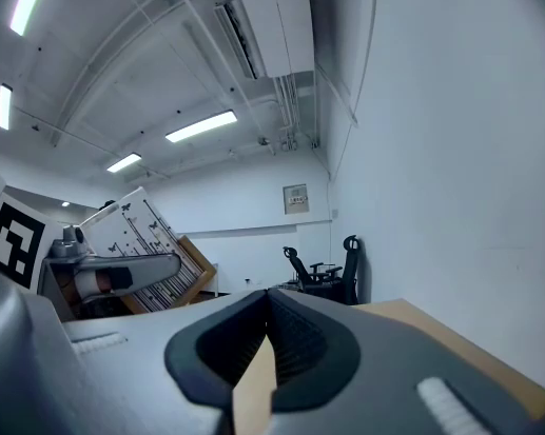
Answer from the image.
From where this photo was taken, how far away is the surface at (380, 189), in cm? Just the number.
95.3

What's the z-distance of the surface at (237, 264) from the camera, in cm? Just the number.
307.1

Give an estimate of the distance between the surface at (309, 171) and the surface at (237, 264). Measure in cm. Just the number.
227.6

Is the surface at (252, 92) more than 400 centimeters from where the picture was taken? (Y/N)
N

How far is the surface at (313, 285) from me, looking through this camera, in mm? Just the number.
1316

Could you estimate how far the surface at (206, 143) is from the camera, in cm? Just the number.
289.8

